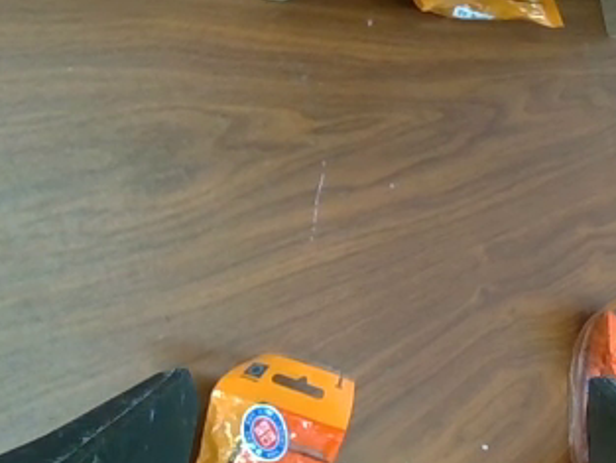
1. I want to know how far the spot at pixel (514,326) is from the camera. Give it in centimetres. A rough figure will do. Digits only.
51
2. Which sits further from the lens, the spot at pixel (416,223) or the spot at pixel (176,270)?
spot at pixel (416,223)
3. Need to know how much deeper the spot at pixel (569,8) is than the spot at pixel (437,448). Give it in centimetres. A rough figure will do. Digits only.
18
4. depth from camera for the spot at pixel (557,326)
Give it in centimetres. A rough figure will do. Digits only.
54
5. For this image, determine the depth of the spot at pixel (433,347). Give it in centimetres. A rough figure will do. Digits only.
45
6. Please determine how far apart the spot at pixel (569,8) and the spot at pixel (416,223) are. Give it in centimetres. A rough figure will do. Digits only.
29
